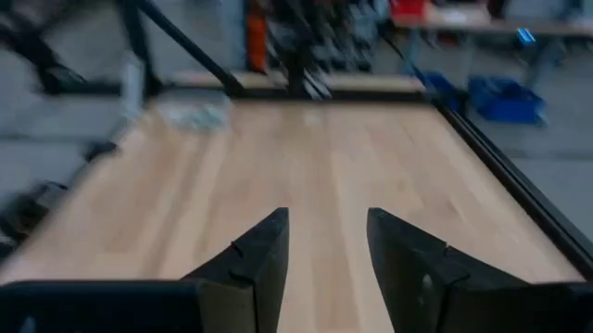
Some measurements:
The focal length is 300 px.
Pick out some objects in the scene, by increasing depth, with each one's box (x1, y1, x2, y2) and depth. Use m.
clear plastic container: [156, 90, 232, 131], 0.620 m
blue plastic bin: [468, 76, 545, 124], 2.096 m

